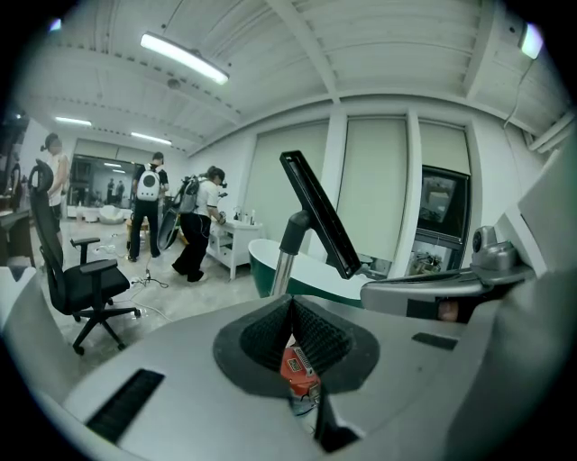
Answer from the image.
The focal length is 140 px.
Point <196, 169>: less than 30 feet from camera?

yep

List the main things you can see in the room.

Office chair, people, backpacks, bathtub, white table, windows, ceiling lights

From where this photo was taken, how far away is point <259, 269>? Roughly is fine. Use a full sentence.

From the viewpoint of this photo, point <259, 269> is 4 feet away.

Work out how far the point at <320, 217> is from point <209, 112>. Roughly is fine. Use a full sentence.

The point at <320, 217> and point <209, 112> sit about 11 feet from each other.

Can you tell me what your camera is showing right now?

My gripper is holding a red item in a bright white room, with a bathtub just beyond it and several people standing on the left near an office chair.

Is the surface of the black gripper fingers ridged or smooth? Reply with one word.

Ridged

